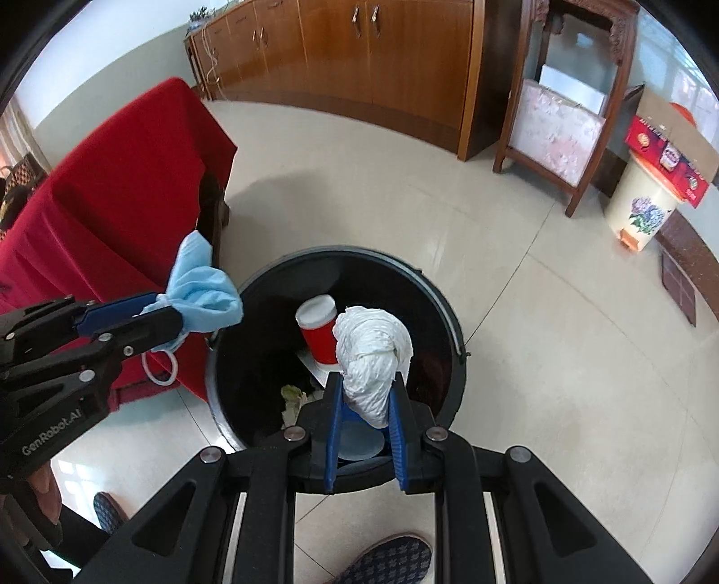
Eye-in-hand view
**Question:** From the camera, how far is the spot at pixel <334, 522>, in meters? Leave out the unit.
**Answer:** 0.346

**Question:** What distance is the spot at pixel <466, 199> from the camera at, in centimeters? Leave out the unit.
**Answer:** 68.7

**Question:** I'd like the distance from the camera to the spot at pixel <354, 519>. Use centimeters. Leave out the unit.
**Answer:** 34.8

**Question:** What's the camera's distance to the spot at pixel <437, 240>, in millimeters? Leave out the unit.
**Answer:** 614

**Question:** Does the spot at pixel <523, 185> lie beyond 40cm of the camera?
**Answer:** Yes.

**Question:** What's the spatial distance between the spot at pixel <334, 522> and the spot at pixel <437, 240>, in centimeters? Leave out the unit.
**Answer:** 61.1

